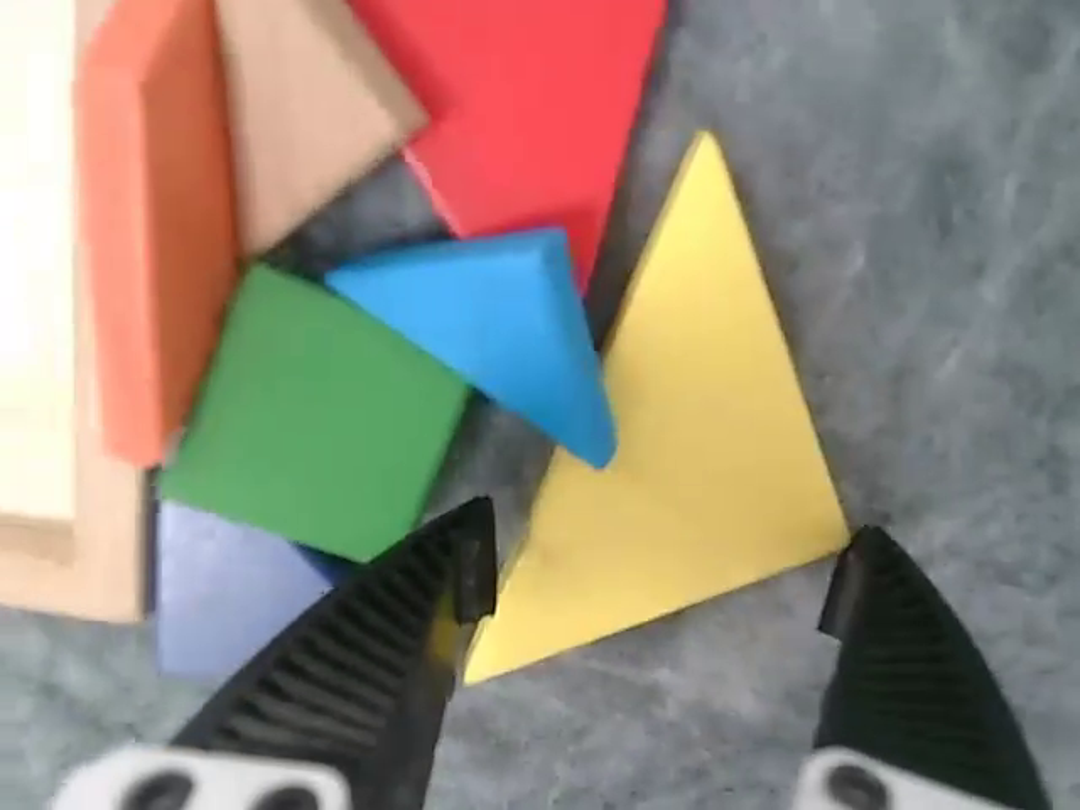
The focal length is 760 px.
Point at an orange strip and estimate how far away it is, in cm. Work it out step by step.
Location: (144, 221)
Edge pixels: (81, 238), (238, 226)
Size in the image = sqrt((238 - 81)^2 + (238 - 226)^2) = 157 px
True size ≈ 2.0 cm
Distance = focal length * true size / size in the image = 760 * 2.0 / 157 = 9.7 cm
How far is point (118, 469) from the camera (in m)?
0.117
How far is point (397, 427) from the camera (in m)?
0.114
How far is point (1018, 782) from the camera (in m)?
0.074
